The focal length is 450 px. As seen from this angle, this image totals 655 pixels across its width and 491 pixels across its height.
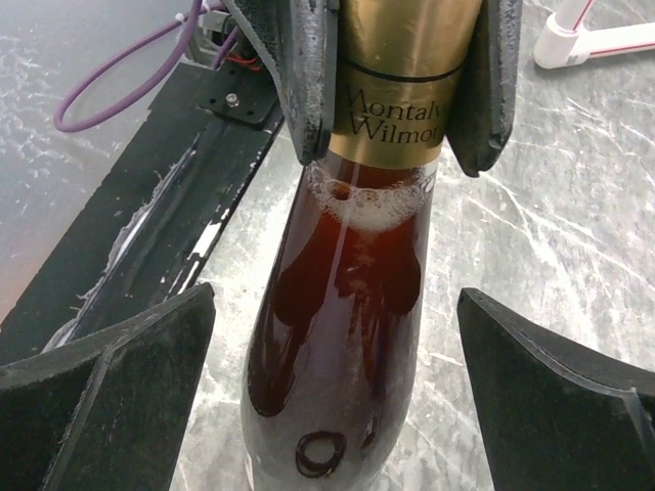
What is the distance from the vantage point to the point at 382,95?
0.09 meters

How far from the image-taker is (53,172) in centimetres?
41.0

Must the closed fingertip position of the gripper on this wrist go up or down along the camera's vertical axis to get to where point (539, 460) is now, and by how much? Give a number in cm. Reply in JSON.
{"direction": "down", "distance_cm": 2.4}

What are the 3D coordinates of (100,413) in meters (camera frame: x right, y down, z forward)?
(-0.043, 0.032, 0.087)

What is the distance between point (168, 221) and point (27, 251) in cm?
11.6

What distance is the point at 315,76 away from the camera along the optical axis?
3.14 inches

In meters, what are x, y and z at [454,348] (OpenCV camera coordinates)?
(0.097, 0.078, 0.333)

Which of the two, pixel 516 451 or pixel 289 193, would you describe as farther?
pixel 289 193

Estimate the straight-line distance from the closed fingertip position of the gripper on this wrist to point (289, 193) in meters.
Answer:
0.26

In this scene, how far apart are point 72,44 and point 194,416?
0.41 meters

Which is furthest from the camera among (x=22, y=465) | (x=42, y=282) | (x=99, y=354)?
(x=42, y=282)

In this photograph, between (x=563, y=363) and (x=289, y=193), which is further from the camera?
(x=289, y=193)

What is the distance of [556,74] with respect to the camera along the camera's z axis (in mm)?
442

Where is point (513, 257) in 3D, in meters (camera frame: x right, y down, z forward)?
(0.155, 0.010, 0.361)

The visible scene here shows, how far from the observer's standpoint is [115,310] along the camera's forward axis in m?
0.35

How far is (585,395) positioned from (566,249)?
0.34m

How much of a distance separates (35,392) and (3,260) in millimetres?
376

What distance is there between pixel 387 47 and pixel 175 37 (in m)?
0.47

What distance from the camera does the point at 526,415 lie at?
0.09 meters

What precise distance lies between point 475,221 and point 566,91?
185mm

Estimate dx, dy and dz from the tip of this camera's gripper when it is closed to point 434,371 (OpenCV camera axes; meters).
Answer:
(0.077, 0.076, 0.177)

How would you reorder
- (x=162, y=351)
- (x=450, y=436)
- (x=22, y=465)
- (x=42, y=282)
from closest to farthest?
(x=22, y=465) < (x=162, y=351) < (x=450, y=436) < (x=42, y=282)

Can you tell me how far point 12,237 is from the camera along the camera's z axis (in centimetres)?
38.3

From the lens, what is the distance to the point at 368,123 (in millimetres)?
89

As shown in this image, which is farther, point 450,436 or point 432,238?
point 432,238

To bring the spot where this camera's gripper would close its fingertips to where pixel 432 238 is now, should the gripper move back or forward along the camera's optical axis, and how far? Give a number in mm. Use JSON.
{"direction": "forward", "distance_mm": 221}

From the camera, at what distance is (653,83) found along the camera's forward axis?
43.3 centimetres
